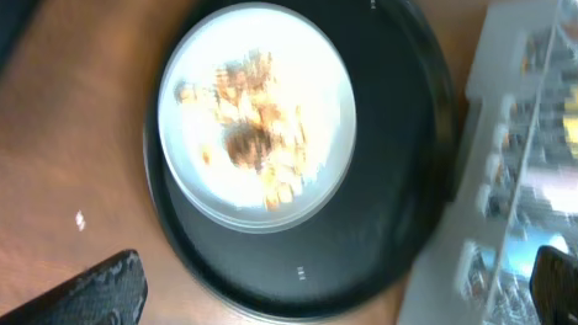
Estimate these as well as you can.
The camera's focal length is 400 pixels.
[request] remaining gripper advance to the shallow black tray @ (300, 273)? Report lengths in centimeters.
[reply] 21.7 centimeters
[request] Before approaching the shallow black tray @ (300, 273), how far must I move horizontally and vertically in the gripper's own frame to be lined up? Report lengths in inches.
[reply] left by 1.6 inches, down by 8.9 inches
